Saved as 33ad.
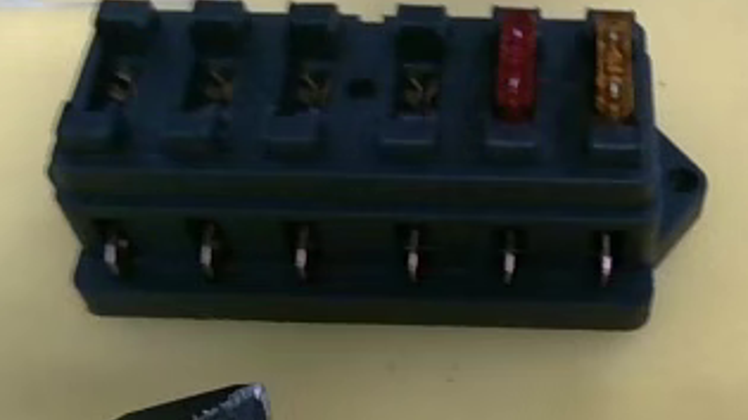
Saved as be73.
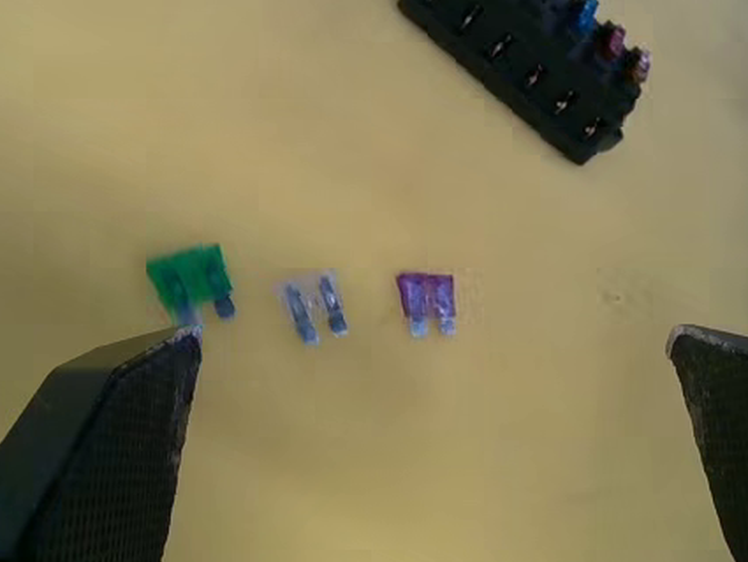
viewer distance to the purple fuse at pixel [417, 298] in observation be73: 7.8 inches
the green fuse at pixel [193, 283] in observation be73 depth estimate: 6.5 inches
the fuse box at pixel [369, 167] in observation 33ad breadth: 1.9 inches
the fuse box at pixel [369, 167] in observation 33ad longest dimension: 4.0 inches
